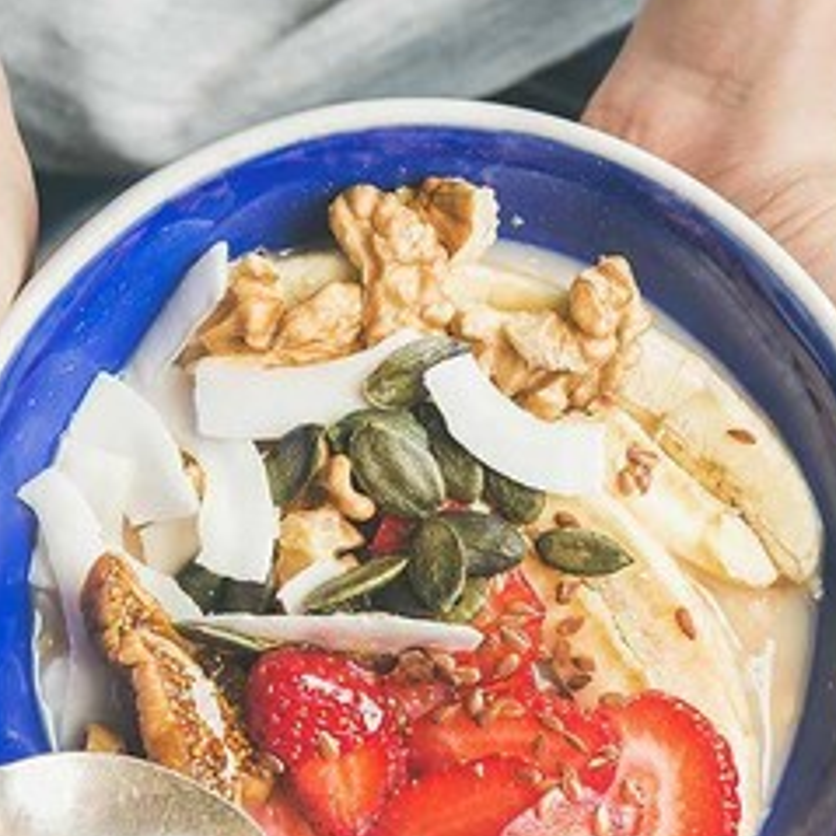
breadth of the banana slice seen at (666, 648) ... 3cm
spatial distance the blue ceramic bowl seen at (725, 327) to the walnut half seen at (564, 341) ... 3cm
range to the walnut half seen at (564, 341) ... 53cm
